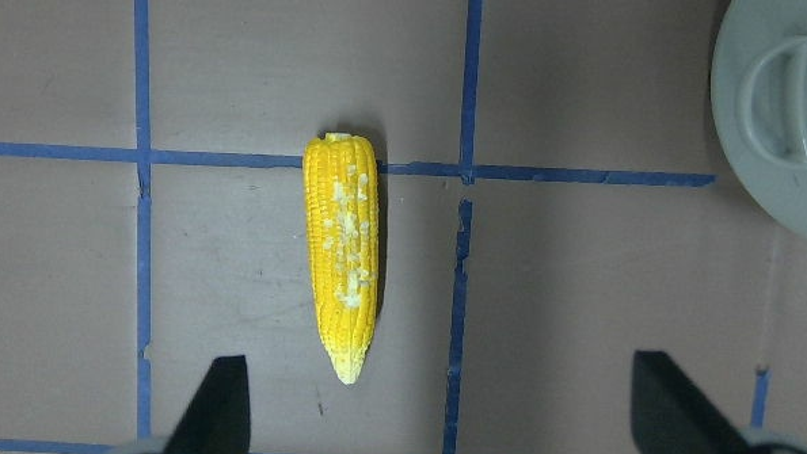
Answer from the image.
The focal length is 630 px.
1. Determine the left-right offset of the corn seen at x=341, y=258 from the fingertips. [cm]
Close to 4 cm left.
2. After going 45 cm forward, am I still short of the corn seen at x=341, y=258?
no
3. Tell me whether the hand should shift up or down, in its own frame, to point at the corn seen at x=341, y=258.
It's down in the gripper's frame.
